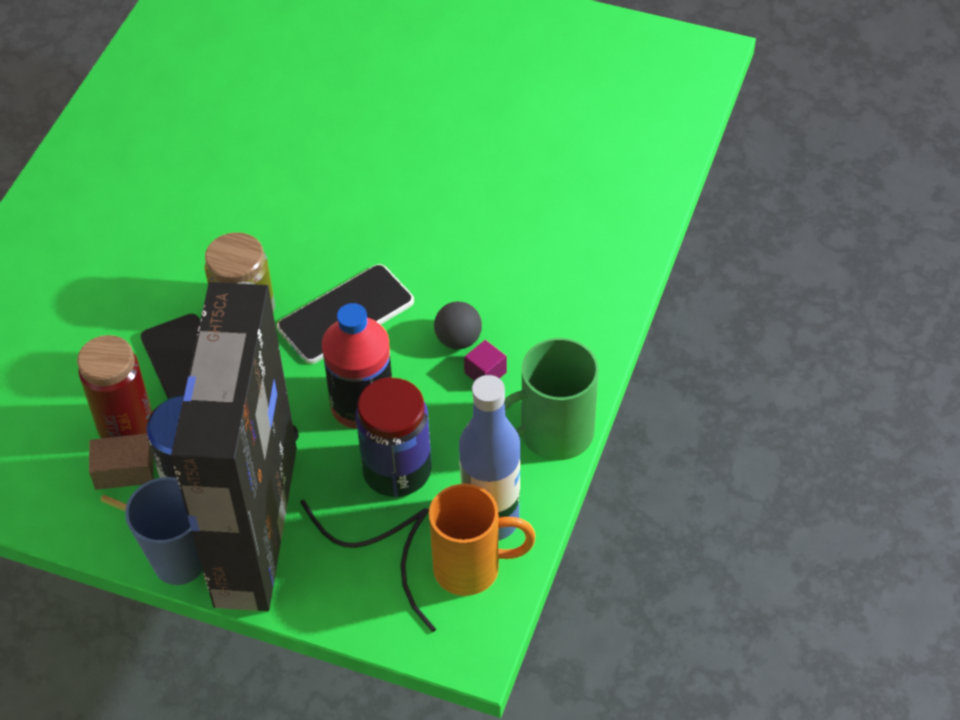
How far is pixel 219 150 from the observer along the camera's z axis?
2.180 metres

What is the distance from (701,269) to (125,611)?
42.13 inches

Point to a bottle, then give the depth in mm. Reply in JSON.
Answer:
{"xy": [492, 450], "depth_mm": 1724}

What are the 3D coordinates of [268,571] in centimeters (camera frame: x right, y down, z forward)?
(-21.1, 21.1, 178.3)

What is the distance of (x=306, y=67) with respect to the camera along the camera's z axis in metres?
2.263

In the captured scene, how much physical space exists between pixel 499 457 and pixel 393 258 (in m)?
0.422

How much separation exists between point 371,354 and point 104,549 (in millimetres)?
342

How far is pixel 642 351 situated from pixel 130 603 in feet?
2.885

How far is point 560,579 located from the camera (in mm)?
2584

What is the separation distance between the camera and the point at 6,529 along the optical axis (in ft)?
6.117

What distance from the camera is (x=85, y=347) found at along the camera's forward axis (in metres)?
1.844

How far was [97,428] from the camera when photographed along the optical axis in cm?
191.0

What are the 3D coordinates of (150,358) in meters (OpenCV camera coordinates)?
(-0.366, -0.002, 1.985)

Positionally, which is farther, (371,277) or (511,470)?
(371,277)

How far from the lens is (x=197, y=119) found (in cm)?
221.2

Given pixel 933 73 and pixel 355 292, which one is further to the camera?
pixel 933 73

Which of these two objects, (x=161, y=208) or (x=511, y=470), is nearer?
(x=511, y=470)

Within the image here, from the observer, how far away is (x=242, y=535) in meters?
1.683
